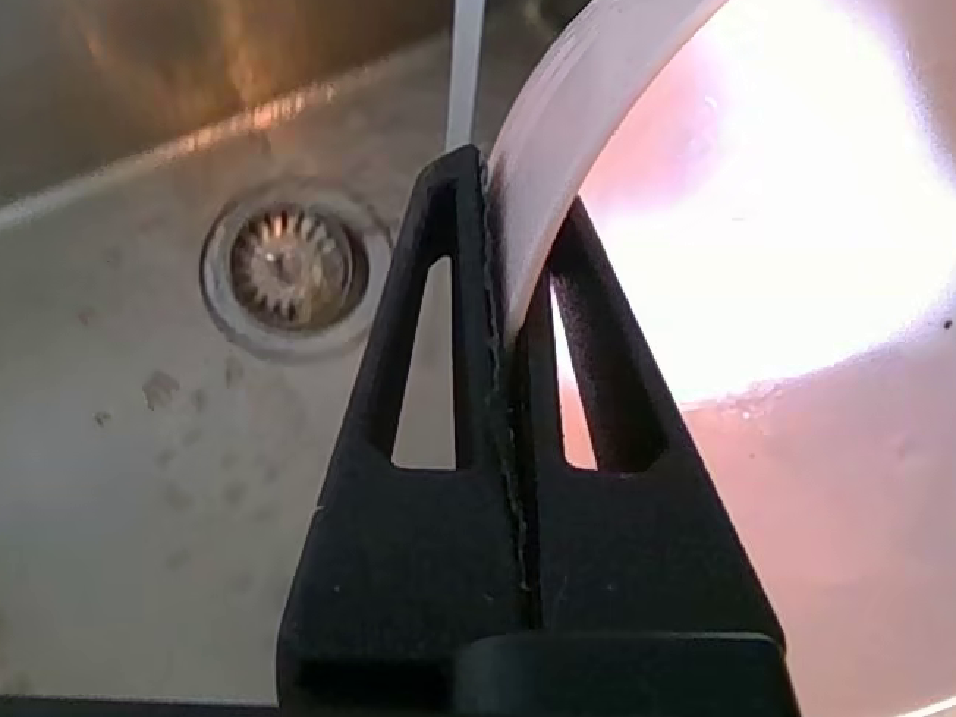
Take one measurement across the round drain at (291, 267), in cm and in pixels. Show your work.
True span ≈ 11.4 cm
Edges: (265, 356), (317, 182)
Apparent span = √((317 − 265)² + (356 − 182)²) = 182 px
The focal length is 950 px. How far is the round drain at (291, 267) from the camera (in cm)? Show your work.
Depth = focal length × true span ÷ apparent span = 950 × 11.4 ÷ 182 = 59.5 cm
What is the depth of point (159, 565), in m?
0.489
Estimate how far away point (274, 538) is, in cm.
50.0
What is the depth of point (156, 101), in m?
0.552
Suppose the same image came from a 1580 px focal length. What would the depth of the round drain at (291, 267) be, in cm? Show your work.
Depth = focal length × true span ÷ apparent span = 1580 × 11.4 ÷ 182 = 99.0 cm
